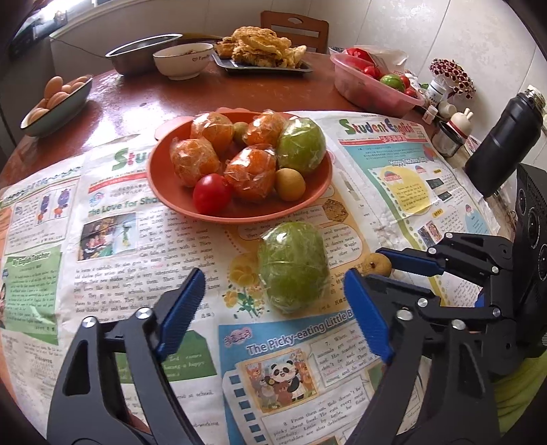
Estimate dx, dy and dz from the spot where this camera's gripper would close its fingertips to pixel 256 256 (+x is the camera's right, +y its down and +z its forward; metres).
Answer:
(-0.012, -0.008, 0.017)

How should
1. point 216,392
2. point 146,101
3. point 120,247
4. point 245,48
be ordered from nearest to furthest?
1. point 216,392
2. point 120,247
3. point 146,101
4. point 245,48

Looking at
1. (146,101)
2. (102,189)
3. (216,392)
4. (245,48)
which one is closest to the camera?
(216,392)

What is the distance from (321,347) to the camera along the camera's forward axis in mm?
119

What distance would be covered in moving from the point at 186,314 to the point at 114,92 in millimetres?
440

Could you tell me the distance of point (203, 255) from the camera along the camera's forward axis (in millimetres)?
140

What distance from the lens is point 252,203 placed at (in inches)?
6.46

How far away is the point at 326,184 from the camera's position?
16.1cm

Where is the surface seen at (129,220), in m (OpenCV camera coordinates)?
(-0.117, 0.001, 0.142)

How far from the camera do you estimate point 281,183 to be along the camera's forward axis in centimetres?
16.1

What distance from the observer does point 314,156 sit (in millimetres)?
163

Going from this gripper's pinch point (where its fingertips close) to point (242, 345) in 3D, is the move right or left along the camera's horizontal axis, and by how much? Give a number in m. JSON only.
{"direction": "left", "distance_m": 0.019}

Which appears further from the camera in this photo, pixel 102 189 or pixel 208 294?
pixel 102 189

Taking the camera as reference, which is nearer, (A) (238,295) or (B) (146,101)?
(A) (238,295)

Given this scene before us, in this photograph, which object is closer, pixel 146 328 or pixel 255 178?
pixel 146 328

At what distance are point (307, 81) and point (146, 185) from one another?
1.210ft

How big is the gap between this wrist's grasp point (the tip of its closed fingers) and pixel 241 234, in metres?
0.041

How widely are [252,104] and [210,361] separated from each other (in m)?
0.301

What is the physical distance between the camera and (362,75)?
0.257 metres

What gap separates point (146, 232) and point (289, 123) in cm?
14.7

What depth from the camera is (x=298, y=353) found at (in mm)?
115

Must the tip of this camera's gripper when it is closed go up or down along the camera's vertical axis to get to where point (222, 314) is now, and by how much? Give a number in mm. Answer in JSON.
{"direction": "down", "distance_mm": 26}

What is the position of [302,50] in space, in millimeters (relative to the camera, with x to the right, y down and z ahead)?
(64, -370, 353)

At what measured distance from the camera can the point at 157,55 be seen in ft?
0.845

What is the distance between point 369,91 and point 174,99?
1.035 feet

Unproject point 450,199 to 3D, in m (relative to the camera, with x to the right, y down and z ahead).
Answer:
(0.269, -0.030, 0.237)

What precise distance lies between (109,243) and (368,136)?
329 mm
